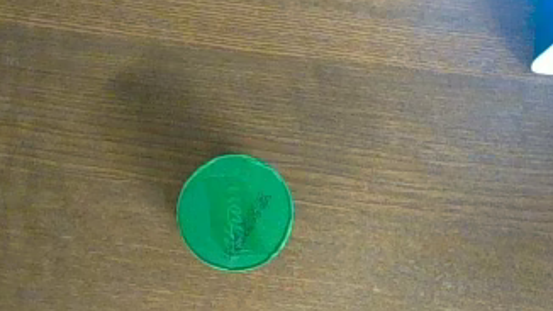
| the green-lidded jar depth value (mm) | 311 |
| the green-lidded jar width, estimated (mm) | 66 |
